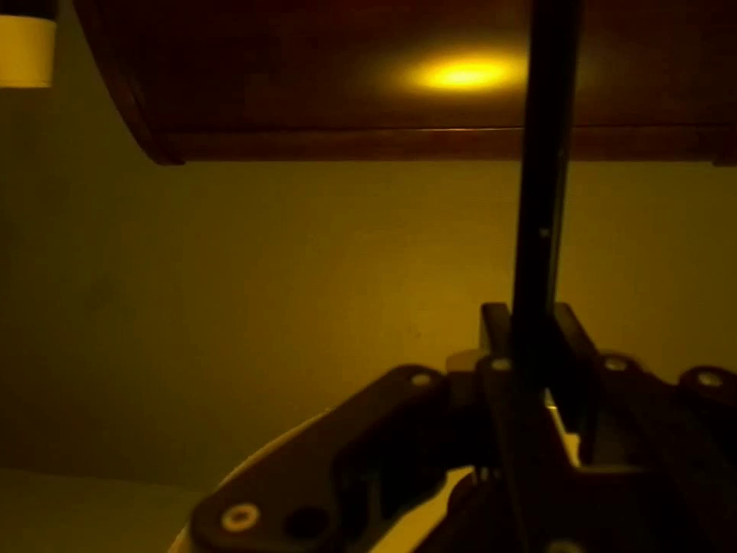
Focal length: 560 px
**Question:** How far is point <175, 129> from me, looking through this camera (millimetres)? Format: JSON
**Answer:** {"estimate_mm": 1585}

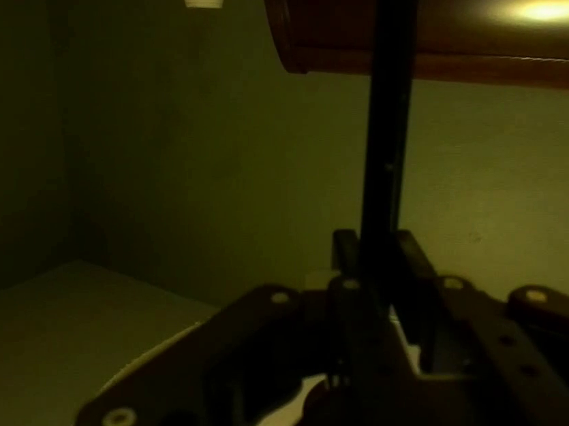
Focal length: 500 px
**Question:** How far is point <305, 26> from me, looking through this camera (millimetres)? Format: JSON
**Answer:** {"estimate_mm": 1678}

